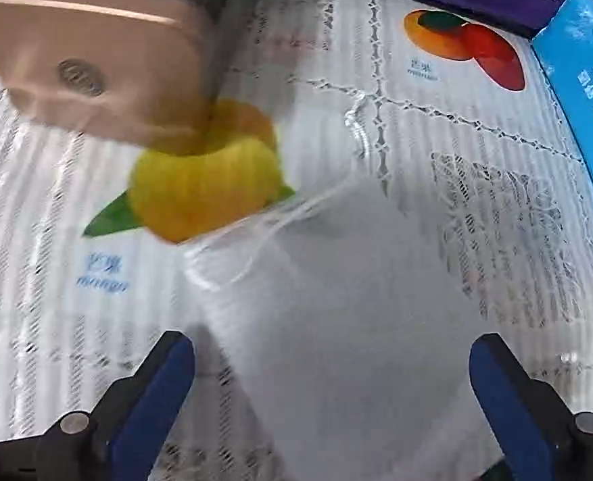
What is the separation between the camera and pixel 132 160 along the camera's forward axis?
14.0cm

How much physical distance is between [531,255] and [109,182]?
0.17 metres

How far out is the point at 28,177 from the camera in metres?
0.13

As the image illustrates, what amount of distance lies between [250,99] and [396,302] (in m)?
0.10

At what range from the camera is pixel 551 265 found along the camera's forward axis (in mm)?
165

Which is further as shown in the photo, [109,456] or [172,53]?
[172,53]

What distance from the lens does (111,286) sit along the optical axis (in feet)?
0.40

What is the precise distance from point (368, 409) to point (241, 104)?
122mm

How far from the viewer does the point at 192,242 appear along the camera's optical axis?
0.13 meters

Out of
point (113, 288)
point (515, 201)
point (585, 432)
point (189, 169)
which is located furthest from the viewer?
point (515, 201)

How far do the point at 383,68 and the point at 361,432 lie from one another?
0.16m

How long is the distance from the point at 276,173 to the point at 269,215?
17 mm

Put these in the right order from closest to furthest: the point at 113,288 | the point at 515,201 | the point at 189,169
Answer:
the point at 113,288 < the point at 189,169 < the point at 515,201

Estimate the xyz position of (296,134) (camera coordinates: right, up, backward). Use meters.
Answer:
(0.000, 0.041, -0.158)

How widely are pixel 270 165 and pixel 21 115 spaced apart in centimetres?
10.5

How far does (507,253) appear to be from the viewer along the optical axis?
161 mm

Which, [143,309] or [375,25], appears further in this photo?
[375,25]

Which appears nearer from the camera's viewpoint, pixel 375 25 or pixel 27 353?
pixel 27 353

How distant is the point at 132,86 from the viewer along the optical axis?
11.2cm

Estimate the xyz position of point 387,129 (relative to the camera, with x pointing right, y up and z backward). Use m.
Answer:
(0.039, 0.047, -0.170)

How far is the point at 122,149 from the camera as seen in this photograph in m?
0.14

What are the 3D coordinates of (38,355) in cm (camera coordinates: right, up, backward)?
(-8.2, -3.6, -11.0)

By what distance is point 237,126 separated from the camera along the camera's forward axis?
0.15m
